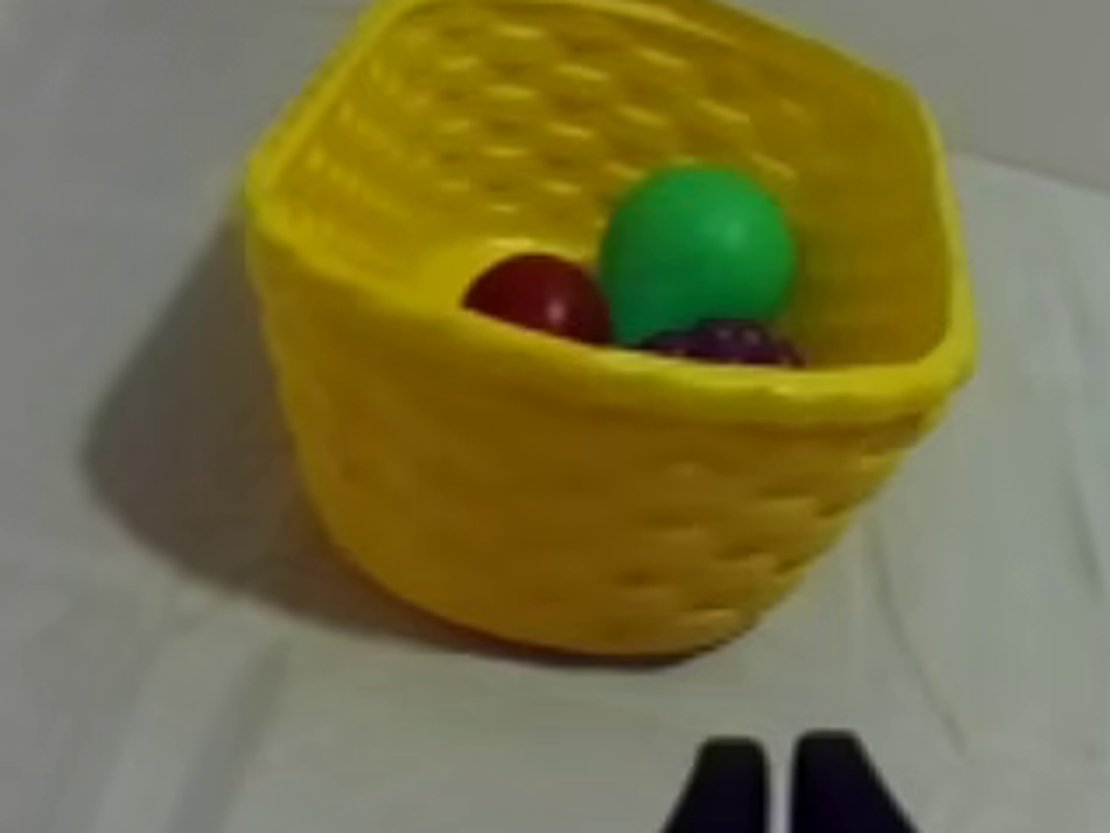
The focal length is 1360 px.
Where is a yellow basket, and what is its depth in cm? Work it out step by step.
Location: (586, 495)
Endpoints: (245, 171), (911, 446)
Size in pixels = √((911 − 245)² + (446 − 171)²) = 721 px
Physical size ≈ 17.6 cm
Depth = focal length × physical size / size in pixels = 1360 × 17.6 / 721 = 33.2 cm
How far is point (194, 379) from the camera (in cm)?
42.0
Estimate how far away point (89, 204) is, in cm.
48.4
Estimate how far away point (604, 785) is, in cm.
33.0
